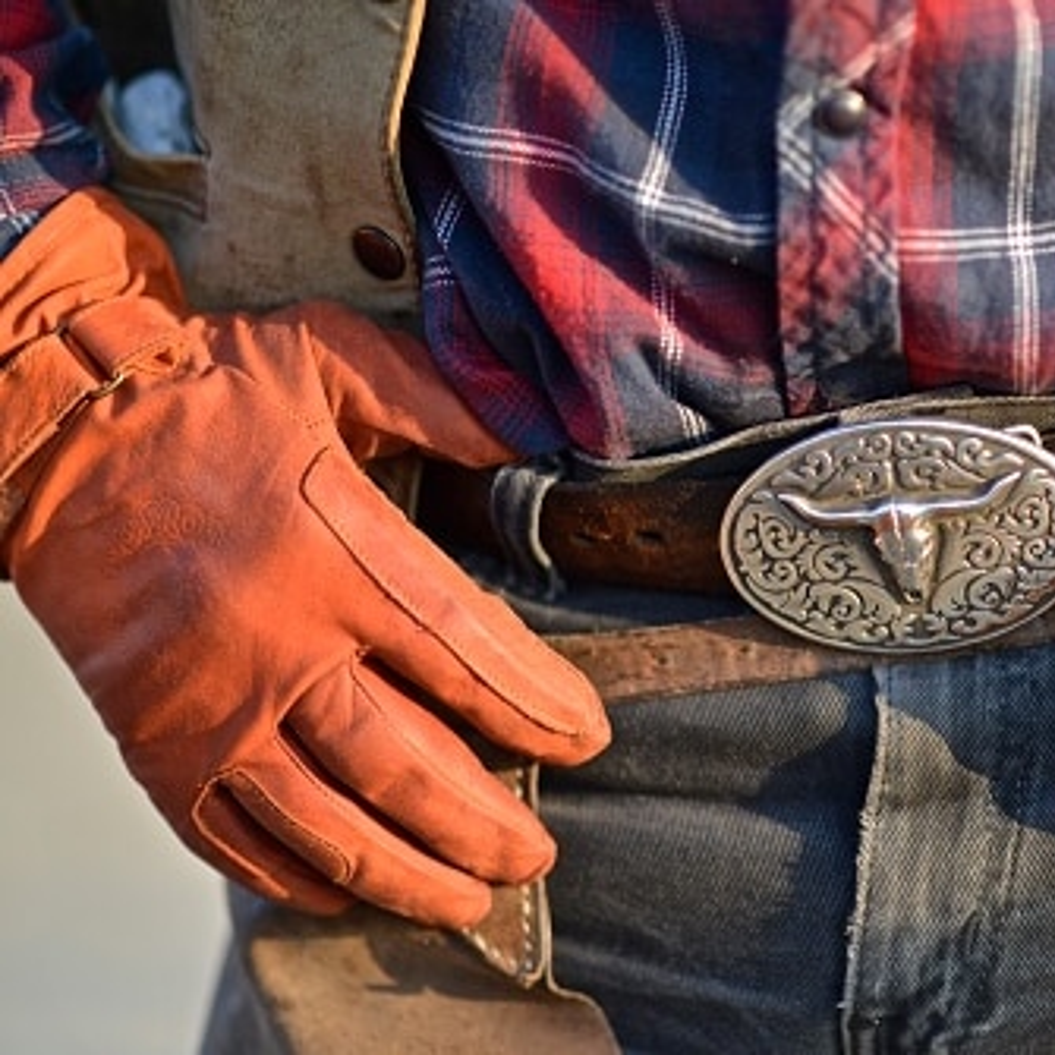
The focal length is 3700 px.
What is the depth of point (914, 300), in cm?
93.8
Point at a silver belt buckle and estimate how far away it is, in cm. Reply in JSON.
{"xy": [908, 533], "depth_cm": 94.9}
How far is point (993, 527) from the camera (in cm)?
95.4
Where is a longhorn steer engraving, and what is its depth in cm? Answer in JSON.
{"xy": [902, 527], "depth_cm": 94.9}
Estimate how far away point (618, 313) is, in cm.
94.9
